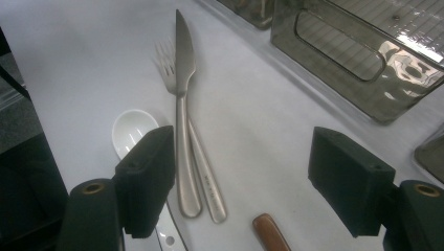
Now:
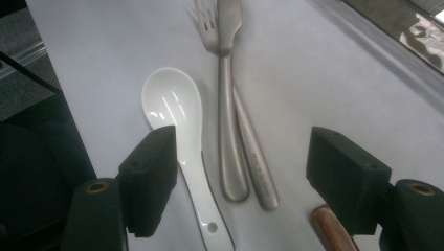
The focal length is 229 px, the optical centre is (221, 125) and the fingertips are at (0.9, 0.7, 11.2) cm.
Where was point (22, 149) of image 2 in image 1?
[4, 187]
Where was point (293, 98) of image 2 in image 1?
[239, 128]
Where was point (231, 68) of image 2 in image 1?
[187, 106]
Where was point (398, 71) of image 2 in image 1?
[321, 101]
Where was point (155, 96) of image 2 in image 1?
[123, 133]
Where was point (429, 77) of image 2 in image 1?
[344, 105]
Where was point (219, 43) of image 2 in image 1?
[177, 86]
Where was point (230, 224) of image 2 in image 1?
[186, 237]
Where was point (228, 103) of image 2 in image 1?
[184, 135]
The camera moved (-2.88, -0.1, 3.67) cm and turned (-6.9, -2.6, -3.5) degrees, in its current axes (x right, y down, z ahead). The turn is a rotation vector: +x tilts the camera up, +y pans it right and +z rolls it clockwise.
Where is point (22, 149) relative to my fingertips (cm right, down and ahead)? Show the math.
Same point in image 1: (4, 187)
Lens distortion: small
Corrected for the turn = (4, 187) rotated by (6.9, 2.6, 3.5) degrees = (25, 144)
Shift in y = 144 - 149 = -5 px, too small to triangulate
Estimated depth ≈ 22.5 cm
Right of the camera ≈ -19.8 cm
Down from the camera ≈ 2.3 cm
Offset = (right, down, depth) - fingertips = (-19.8, 2.3, 22.5) - (0.9, 0.7, 11.2) = (-20.7, 1.6, 11.3) cm
Is that point where the fingertips would close? no
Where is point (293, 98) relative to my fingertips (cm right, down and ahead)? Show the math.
Same point in image 1: (239, 128)
Lens distortion: small
Corrected for the turn = (239, 128) rotated by (6.9, 2.6, 3.5) degrees = (250, 102)
Shift in x = 250 - 293 = -43 px
Pixels from centre = 250 - 221 = 29 px
Depth = (focal length * move right - pixels from centre * move ahead) / shift = (229 * (-2.88) - 29 * 3.67) / (-43) = (-659.52 - 106.43) / (-43) = -765.95 / (-43) = 17.8 cm
Right of the camera = (x - centre x) * depth / focal length = (293 - 221) * 17.8 / 229 = 5.6 cm
Down from the camera = (y - centre y) * depth / focal length = (98 - 125) * 17.8 / 229 = -2.1 cm
Offset = (right, down, depth) - fingertips = (5.6, -2.1, 17.8) - (0.9, 0.7, 11.2) = (4.7, -2.8, 6.6) cm
Is that point where the fingertips would close? no
